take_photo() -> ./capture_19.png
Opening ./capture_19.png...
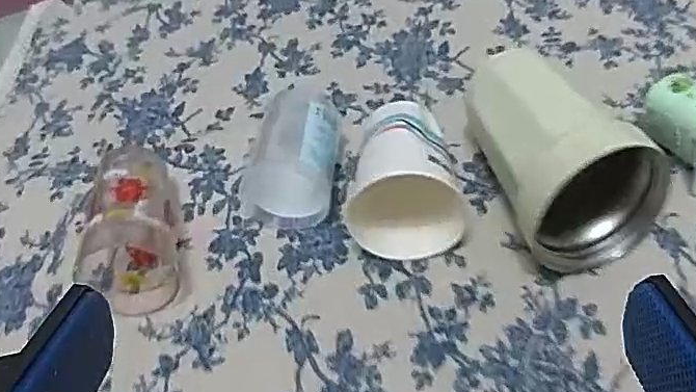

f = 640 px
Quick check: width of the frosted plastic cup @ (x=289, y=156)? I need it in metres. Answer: 0.056 m
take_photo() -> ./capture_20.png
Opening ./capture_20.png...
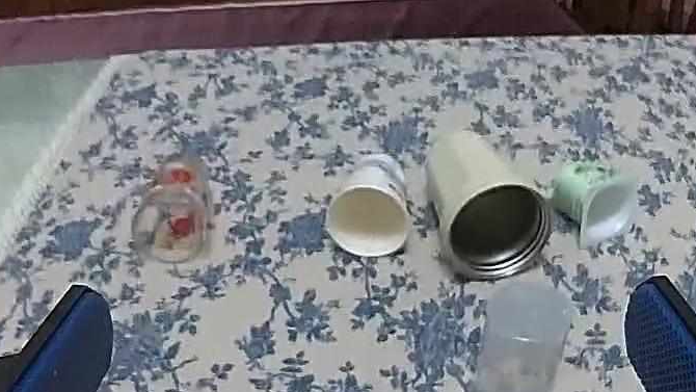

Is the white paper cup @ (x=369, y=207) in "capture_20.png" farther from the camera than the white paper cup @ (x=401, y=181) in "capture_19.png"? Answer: yes
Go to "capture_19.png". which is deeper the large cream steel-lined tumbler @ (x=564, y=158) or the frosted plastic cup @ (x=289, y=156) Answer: the frosted plastic cup
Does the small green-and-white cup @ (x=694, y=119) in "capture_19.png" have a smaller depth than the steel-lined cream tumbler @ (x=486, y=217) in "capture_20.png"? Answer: yes
